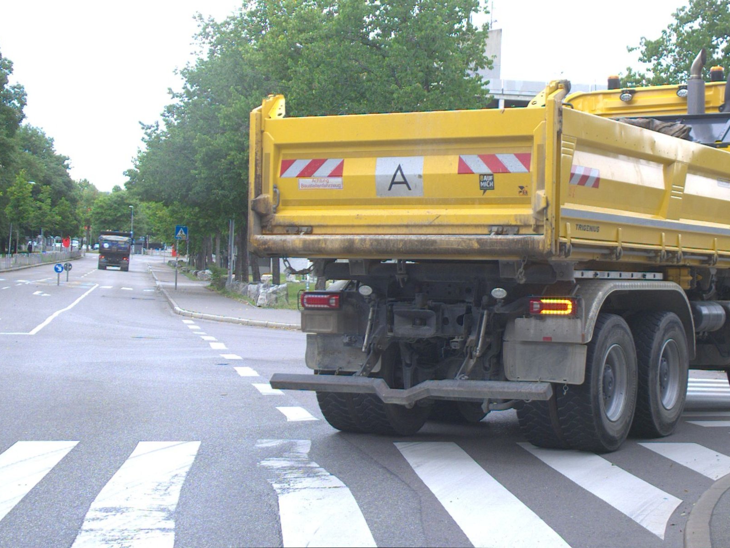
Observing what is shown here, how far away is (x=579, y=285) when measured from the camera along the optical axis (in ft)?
37.5

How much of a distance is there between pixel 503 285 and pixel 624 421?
1.53 metres

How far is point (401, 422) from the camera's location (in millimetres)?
12686

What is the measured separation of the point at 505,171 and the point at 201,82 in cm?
5066

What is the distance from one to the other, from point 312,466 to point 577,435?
2018 millimetres

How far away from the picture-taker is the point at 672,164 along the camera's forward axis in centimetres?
1289

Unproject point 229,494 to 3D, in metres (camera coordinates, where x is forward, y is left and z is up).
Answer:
(9.96, 0.86, -1.39)

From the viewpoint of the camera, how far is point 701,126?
1574cm

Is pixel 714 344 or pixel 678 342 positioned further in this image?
pixel 714 344

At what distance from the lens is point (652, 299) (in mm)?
13643

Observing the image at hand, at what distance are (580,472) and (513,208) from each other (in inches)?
76.4

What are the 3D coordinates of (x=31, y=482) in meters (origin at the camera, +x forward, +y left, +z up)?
(10.18, 2.18, -1.35)

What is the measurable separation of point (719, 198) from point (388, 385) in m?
3.67

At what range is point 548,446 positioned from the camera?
11874 millimetres

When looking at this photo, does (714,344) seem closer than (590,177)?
No

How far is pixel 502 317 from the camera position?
11672 millimetres

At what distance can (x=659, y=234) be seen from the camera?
493 inches

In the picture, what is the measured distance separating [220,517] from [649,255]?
492 centimetres

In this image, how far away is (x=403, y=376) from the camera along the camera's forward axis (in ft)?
41.4

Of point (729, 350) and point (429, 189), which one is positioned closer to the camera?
point (429, 189)

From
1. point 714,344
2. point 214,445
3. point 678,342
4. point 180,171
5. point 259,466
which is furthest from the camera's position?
point 180,171

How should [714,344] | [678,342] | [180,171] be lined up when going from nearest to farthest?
1. [678,342]
2. [714,344]
3. [180,171]

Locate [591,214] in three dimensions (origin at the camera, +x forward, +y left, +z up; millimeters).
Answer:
(11151, -1611, 418)
